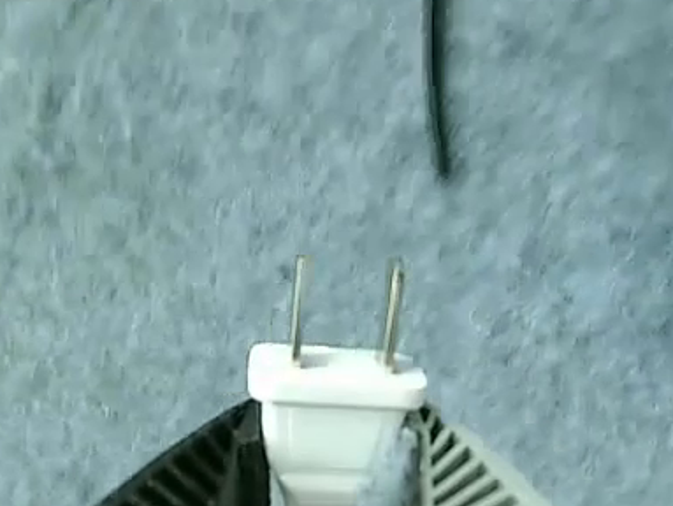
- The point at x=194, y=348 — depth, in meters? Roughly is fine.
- about 0.23 meters
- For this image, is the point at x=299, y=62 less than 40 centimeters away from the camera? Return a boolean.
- true
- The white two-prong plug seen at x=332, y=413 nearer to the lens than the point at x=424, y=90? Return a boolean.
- true
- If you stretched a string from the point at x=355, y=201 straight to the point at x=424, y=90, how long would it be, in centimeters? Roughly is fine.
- about 3 centimeters
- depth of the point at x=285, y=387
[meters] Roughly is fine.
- about 0.12 meters
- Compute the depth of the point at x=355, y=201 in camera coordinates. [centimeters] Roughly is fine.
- about 21 centimeters
